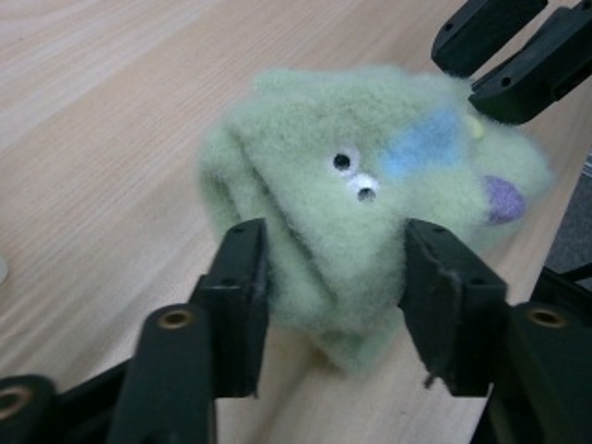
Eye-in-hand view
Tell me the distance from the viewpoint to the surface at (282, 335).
From the viewpoint of this photo, the surface at (282, 335) is 12.9 centimeters away.
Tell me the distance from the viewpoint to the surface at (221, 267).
From the viewpoint of this photo, the surface at (221, 267) is 8.0 centimeters away.
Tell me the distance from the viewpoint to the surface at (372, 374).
From the viewpoint of this photo, the surface at (372, 374) is 12.6 centimeters away.
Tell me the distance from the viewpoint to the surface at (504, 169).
From the viewpoint of this photo, the surface at (504, 169) is 12.4 centimeters away.
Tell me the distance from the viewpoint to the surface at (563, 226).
From the viewpoint of this photo, the surface at (563, 226) is 96.1 centimeters away.
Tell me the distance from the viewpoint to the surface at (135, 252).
From the viewpoint of this photo, the surface at (135, 252) is 13.8 centimeters away.
